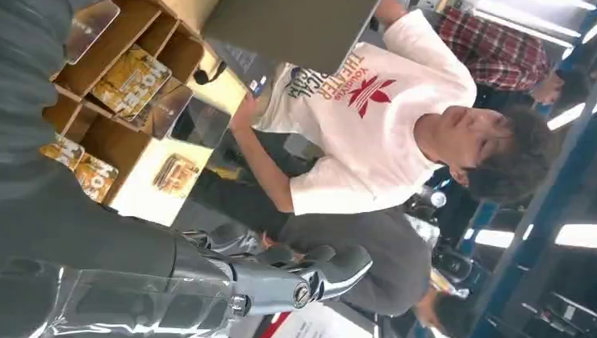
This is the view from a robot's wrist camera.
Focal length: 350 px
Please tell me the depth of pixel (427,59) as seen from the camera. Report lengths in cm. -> 94.0 cm
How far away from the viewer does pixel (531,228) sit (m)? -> 3.816 m
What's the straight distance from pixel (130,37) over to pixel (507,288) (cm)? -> 432.6 cm
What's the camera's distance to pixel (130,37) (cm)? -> 27.4 cm
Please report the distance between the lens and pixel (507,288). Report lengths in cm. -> 368.3 cm
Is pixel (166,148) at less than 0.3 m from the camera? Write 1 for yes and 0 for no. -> 0
